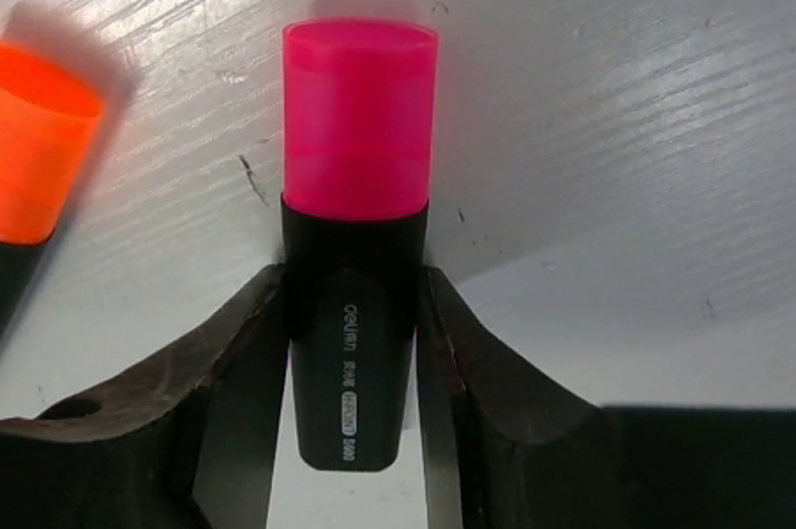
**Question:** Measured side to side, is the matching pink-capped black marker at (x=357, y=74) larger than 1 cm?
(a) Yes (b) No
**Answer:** a

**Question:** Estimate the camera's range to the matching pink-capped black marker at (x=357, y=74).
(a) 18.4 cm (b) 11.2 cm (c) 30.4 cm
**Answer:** b

